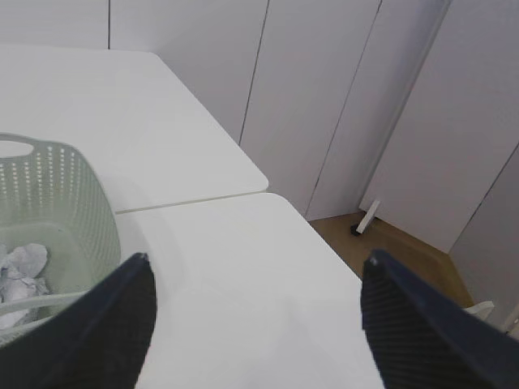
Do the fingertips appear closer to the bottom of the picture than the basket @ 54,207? Yes.
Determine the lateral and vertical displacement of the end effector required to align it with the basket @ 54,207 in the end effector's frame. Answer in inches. It's 8.3 inches left and 5.2 inches down.
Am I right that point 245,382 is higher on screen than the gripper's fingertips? No.
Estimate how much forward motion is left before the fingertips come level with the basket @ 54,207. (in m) Something like 0.284 meters.
